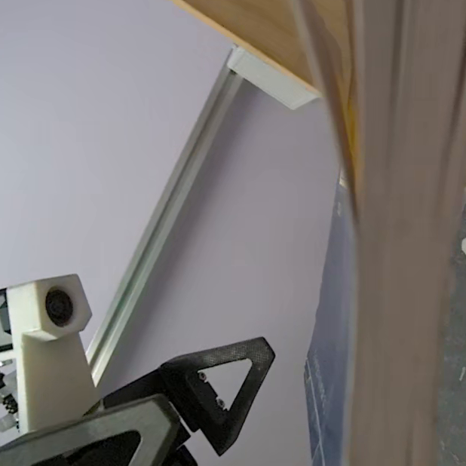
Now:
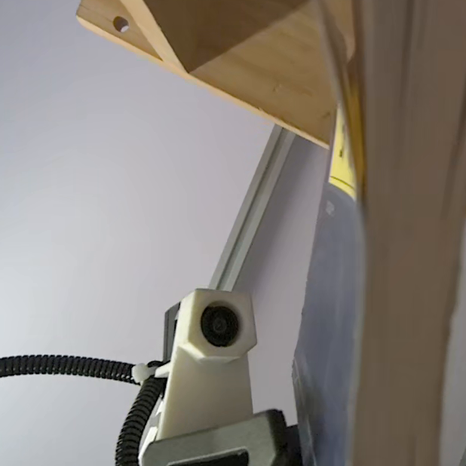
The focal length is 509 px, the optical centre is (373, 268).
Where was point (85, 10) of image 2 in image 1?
out of view
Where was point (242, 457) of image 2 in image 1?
moved
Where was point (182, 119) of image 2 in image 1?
[122, 58]
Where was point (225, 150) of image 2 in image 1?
[166, 94]
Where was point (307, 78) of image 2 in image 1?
[288, 19]
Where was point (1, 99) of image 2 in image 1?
out of view
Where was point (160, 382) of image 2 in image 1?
moved
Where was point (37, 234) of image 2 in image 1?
out of view
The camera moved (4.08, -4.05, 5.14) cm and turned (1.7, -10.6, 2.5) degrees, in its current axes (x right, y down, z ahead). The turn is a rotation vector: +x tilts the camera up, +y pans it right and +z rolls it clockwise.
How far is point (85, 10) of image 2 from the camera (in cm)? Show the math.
In image 1: out of view, so can't triangulate
Estimated depth ≈ 28.0 cm
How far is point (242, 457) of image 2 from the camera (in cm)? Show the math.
In image 1: it moved, so can't triangulate
Estimated depth ≈ 19.3 cm
